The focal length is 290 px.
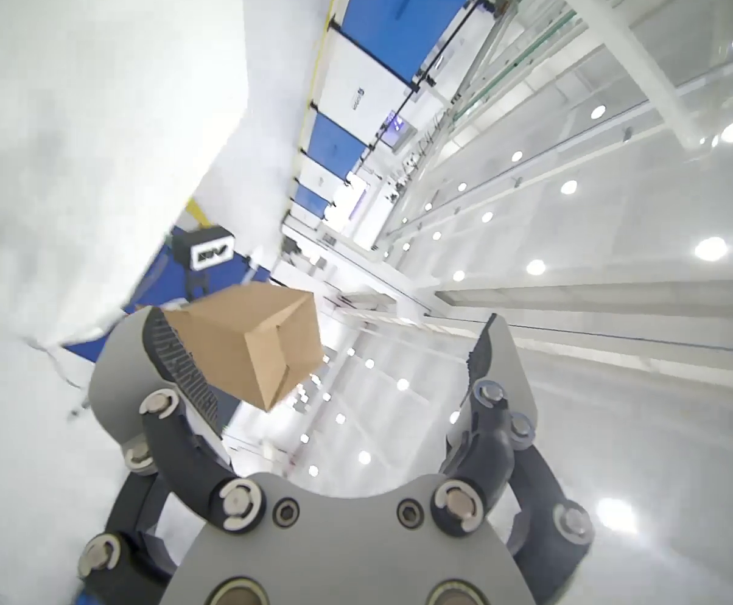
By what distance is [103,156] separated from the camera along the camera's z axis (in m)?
0.317

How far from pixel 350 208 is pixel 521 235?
13.384 feet

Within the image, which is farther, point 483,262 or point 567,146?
point 483,262

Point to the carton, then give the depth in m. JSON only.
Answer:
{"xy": [255, 341], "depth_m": 0.226}

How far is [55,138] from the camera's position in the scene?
0.244m

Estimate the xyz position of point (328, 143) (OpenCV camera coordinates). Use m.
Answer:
(-0.597, -2.503, 4.564)

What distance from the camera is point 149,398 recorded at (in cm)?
7.0

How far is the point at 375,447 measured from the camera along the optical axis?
6926mm

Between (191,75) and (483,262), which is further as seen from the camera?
(483,262)

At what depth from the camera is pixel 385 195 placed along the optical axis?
791.0cm

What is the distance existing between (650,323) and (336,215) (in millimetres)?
6280

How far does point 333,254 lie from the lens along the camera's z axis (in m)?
7.065

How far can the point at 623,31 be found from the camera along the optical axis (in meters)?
2.021

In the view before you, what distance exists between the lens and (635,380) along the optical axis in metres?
4.024

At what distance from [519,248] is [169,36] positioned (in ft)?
19.151

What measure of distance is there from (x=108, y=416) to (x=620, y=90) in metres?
5.760

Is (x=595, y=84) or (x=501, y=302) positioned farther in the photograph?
(x=501, y=302)

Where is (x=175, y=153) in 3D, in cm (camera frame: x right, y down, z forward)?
(-32.0, -25.1, 46.1)
